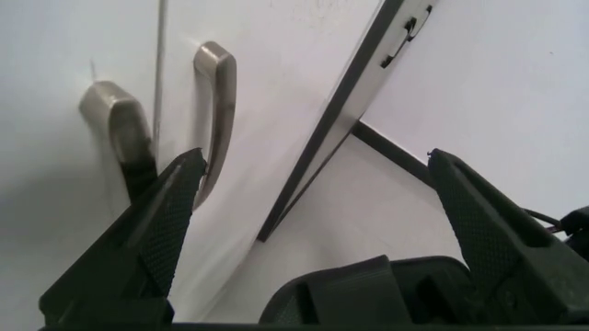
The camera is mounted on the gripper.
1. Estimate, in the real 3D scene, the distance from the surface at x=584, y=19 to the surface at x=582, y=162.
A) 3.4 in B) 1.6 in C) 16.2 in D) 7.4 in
C) 16.2 in
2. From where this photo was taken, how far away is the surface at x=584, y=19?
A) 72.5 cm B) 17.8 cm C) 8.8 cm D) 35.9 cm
A) 72.5 cm
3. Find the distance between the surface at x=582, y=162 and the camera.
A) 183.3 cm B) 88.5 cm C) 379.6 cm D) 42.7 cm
B) 88.5 cm
